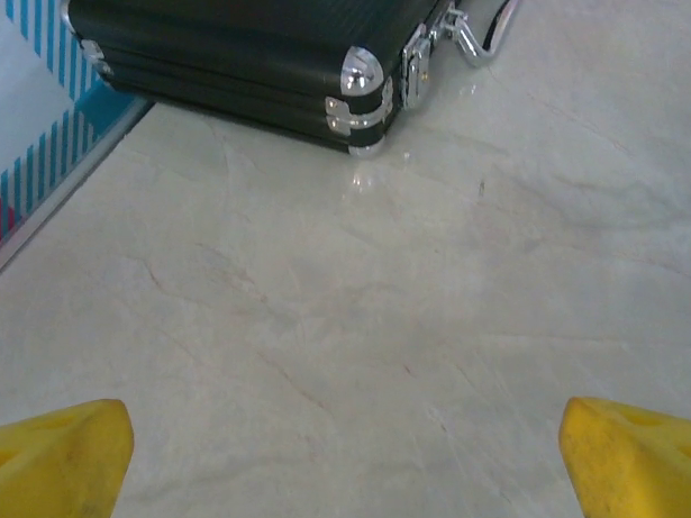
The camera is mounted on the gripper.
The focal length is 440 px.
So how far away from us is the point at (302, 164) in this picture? The camera is separated from the point at (302, 164) by 26.1 cm.
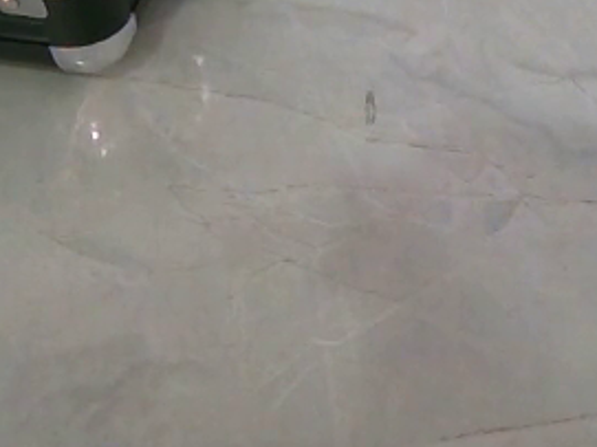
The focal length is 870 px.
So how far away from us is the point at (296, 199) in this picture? The camera is separated from the point at (296, 199) by 19.3 cm.
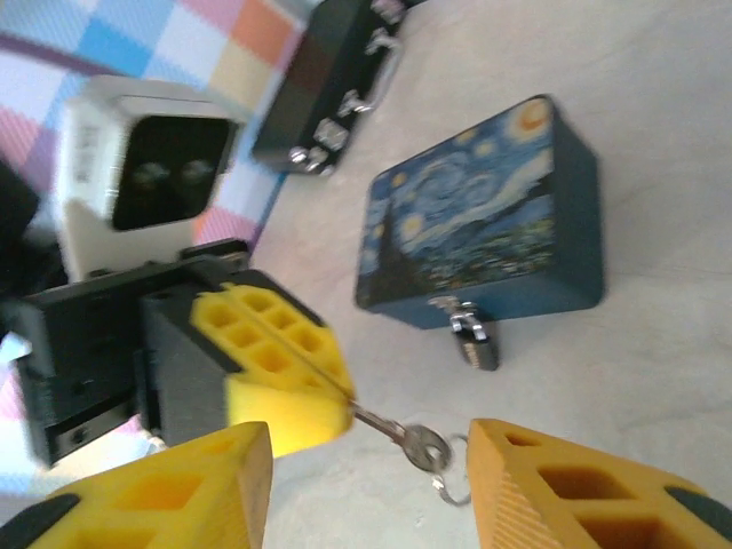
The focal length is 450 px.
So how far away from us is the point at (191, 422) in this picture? The camera is separated from the point at (191, 422) by 15.0 cm.
